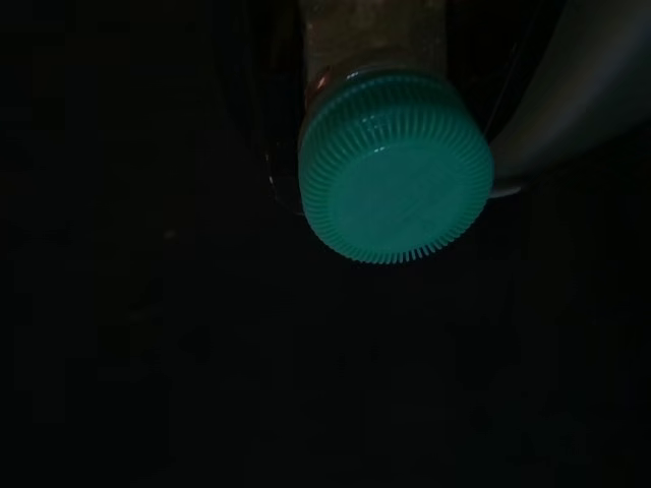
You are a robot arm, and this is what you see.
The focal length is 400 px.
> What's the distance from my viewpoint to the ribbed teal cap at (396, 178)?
6.7 centimeters
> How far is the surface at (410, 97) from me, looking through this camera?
6.2 centimeters
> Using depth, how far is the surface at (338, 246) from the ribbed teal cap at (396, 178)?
1.8 centimeters
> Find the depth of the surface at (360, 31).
6.9 centimeters
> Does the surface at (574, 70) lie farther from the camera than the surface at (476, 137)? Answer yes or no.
yes
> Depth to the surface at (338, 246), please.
7.7 centimeters
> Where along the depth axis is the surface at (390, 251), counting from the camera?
7.9 centimeters
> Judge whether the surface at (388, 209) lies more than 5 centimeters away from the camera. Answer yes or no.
yes
